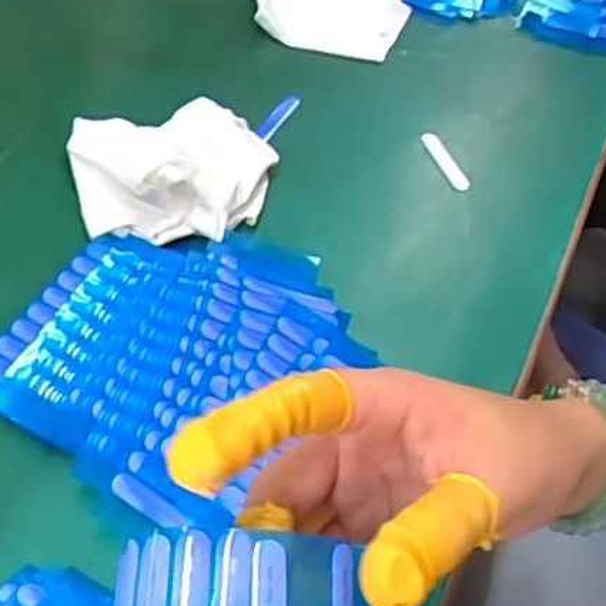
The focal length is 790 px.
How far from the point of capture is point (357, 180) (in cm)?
48.7

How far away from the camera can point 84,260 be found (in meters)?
0.420

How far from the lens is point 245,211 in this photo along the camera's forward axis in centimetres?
44.6

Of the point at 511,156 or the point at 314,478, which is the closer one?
the point at 314,478

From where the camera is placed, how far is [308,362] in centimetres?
38.1

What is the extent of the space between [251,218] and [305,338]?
0.094 metres

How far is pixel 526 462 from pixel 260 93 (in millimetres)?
368

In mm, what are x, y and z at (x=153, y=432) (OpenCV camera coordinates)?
(-66, 57, 347)

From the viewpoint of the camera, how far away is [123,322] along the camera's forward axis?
38.2 cm

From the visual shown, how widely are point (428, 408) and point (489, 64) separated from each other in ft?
1.240

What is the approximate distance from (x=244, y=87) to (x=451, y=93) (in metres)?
0.139

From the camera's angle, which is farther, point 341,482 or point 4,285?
point 4,285

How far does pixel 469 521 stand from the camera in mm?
218

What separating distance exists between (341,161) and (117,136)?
0.440ft

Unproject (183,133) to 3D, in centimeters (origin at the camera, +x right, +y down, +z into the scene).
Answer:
(-7.0, -9.9, 46.9)

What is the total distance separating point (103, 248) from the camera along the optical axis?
16.75 inches

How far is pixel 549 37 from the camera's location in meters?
0.589

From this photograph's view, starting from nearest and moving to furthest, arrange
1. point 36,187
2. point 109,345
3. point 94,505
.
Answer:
point 94,505 → point 109,345 → point 36,187

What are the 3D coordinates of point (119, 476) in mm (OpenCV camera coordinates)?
(-78, 74, 335)

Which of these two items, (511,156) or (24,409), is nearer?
(24,409)

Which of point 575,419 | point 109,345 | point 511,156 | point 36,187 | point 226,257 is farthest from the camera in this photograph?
point 511,156

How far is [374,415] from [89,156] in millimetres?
276

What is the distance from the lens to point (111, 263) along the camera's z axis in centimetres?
41.0
